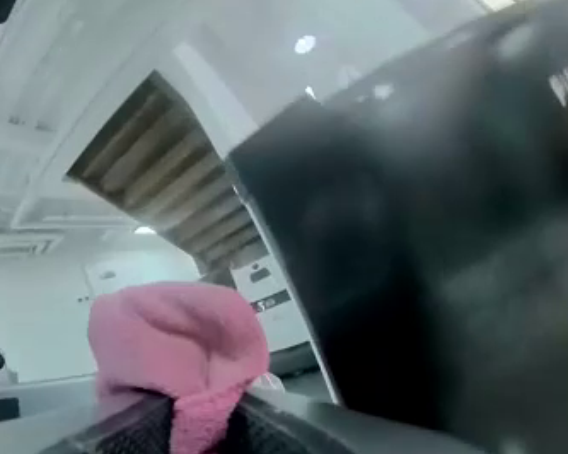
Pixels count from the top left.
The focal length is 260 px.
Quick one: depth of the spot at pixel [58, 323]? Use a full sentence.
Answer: The estimated depth of the spot at pixel [58, 323] from the camera is 82.4 inches.
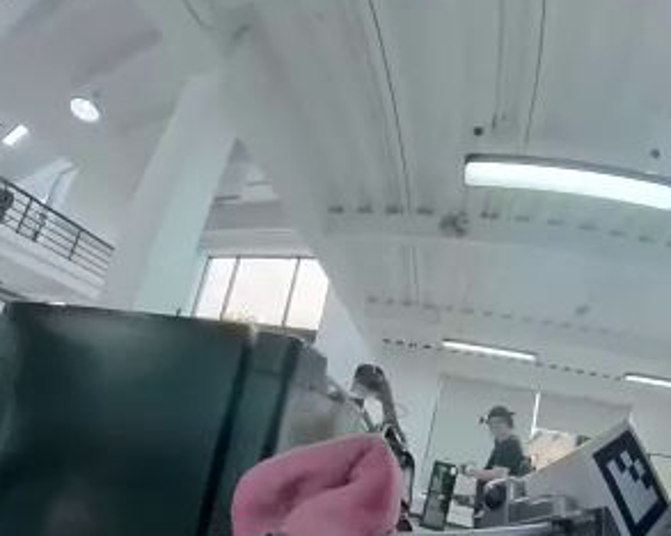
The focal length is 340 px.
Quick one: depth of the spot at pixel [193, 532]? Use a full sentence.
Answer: The estimated depth of the spot at pixel [193, 532] from the camera is 6.8 inches.
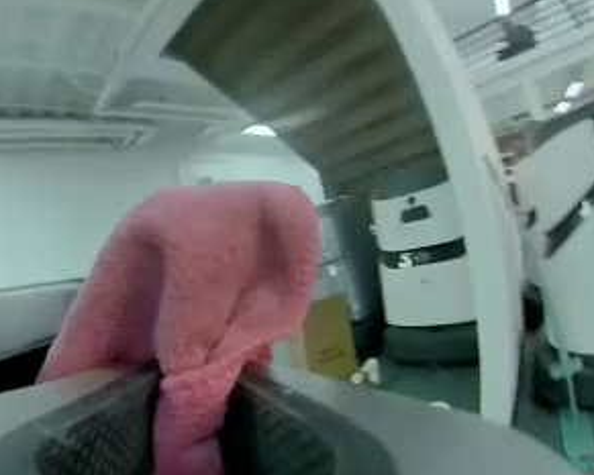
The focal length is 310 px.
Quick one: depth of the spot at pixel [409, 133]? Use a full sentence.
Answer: The estimated depth of the spot at pixel [409, 133] from the camera is 102.2 inches.
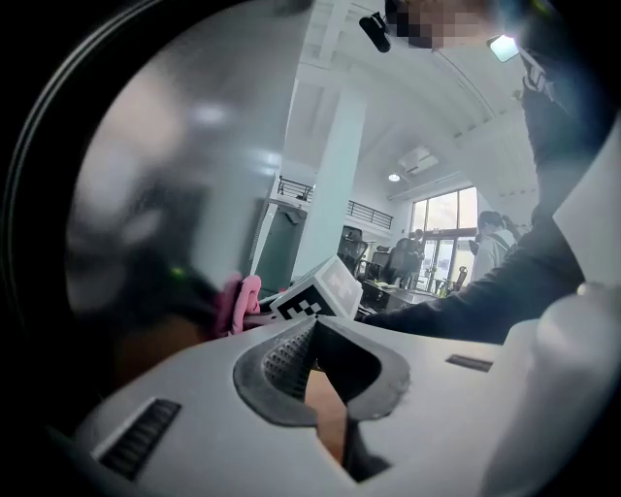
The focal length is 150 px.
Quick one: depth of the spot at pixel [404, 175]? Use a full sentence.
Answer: The estimated depth of the spot at pixel [404, 175] from the camera is 211.7 inches.
